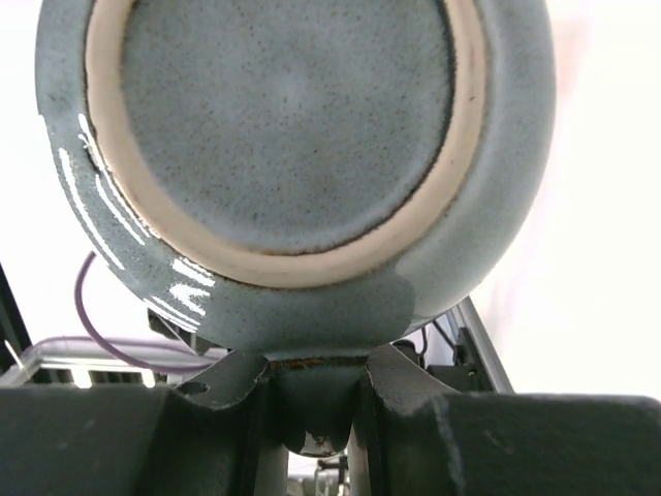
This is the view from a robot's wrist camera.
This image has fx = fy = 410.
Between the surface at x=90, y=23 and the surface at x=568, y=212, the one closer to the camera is the surface at x=90, y=23.
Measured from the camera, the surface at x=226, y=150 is 7.0 centimeters away.
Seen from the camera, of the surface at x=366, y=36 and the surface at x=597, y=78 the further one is the surface at x=597, y=78.
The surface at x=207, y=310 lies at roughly 7.7 centimeters from the camera.
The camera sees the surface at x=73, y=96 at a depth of 6.8 centimeters.
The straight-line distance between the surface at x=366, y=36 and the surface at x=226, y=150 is 3.0 centimeters.
